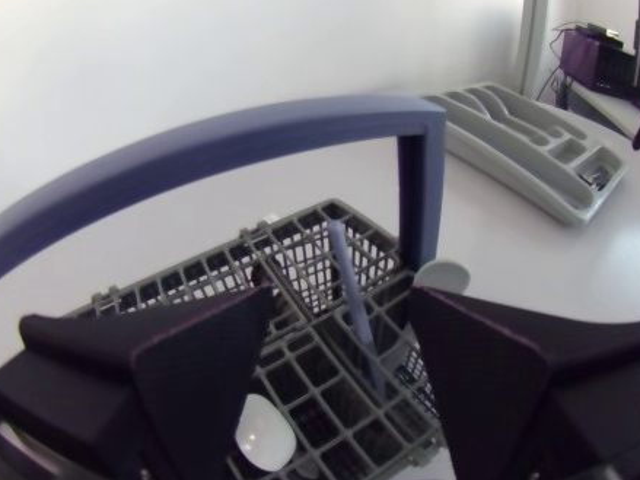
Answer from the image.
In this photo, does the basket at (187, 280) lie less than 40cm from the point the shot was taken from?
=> yes
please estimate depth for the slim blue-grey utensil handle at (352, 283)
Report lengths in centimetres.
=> around 10.7cm
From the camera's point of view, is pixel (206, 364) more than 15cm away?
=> no
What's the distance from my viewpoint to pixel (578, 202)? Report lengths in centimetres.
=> around 35.8cm
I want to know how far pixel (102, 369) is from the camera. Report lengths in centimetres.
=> around 4.2cm
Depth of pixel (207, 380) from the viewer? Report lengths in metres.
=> around 0.067m
